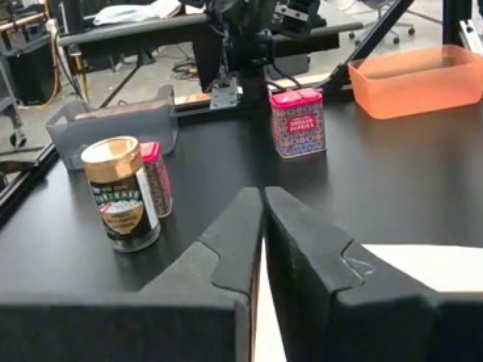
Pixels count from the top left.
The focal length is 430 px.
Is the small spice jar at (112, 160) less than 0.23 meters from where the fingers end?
no
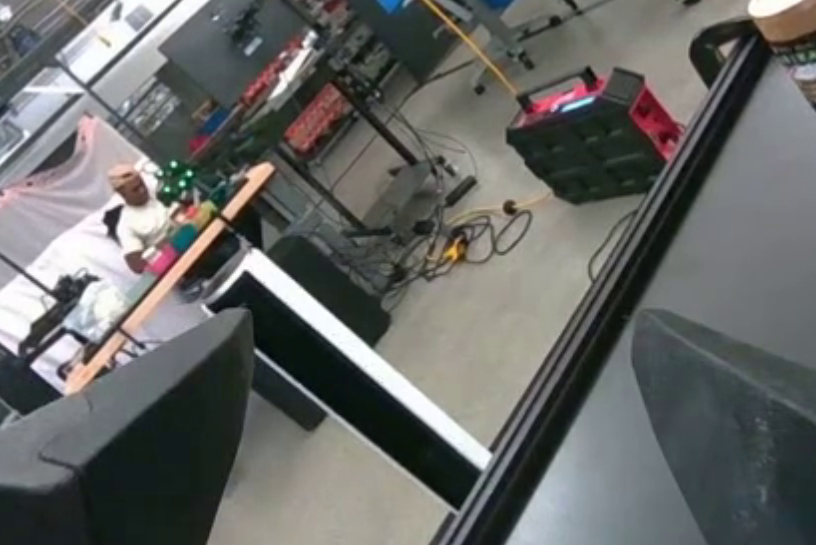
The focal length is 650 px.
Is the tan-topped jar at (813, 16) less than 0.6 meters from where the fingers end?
yes
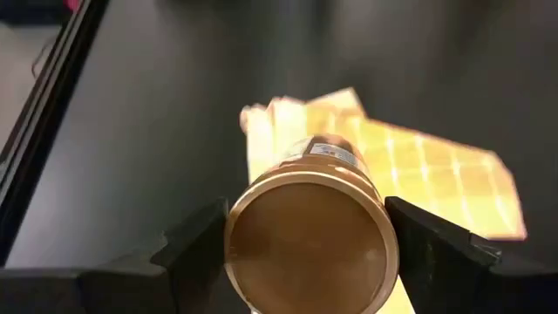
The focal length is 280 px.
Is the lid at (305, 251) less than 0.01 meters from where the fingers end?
no
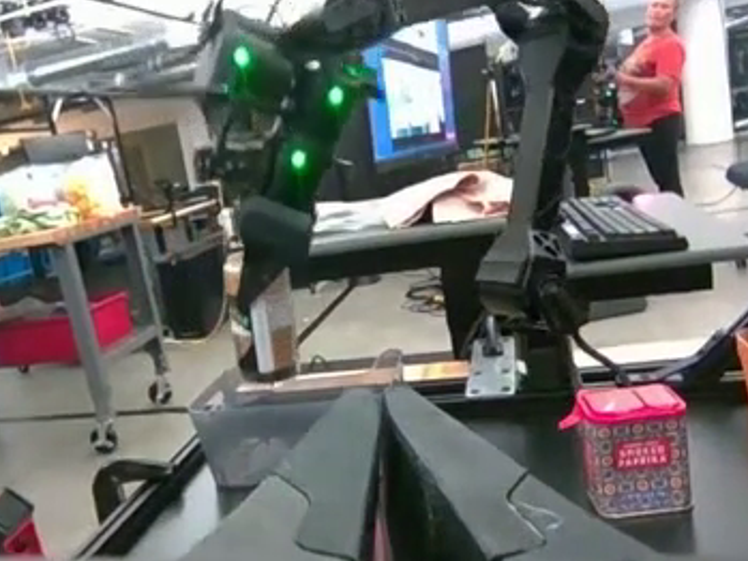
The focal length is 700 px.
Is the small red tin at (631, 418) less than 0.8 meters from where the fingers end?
yes
